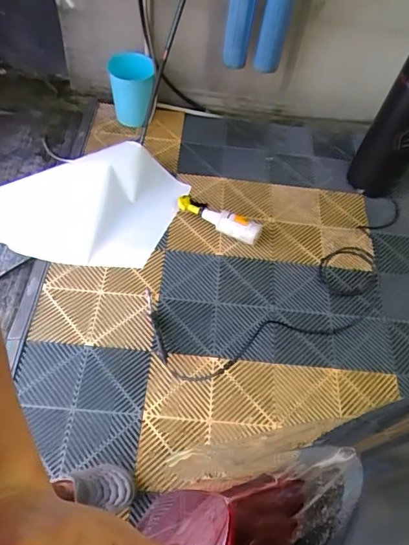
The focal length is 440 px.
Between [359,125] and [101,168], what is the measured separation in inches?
39.48

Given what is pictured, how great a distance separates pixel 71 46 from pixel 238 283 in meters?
1.362

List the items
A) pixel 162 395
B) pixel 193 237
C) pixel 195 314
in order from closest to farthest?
pixel 162 395 < pixel 195 314 < pixel 193 237

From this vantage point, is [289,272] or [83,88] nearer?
[289,272]

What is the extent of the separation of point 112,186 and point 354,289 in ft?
3.115

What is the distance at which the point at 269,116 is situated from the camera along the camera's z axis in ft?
6.077

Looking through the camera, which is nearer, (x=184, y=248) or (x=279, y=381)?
(x=279, y=381)

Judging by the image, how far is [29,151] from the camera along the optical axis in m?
1.946

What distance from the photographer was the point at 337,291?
4.833ft

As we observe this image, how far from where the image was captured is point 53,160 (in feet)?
5.945

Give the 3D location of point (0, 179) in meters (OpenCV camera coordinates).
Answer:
(-0.848, -0.386, 1.817)

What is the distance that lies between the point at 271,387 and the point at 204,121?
49.48 inches

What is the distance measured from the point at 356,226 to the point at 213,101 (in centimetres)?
81.9

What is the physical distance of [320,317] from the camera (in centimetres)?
142.4

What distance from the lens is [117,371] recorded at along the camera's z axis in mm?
1304

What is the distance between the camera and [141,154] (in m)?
1.699

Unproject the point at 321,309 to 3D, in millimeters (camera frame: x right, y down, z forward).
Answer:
(386, 120, 1440)

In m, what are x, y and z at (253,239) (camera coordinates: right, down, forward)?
(0.168, -0.114, 1.501)

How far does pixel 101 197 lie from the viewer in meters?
1.680

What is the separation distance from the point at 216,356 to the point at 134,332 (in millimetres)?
267

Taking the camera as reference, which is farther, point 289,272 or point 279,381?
point 289,272

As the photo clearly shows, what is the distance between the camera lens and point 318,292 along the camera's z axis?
146.2 centimetres

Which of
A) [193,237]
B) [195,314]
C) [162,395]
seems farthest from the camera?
[193,237]
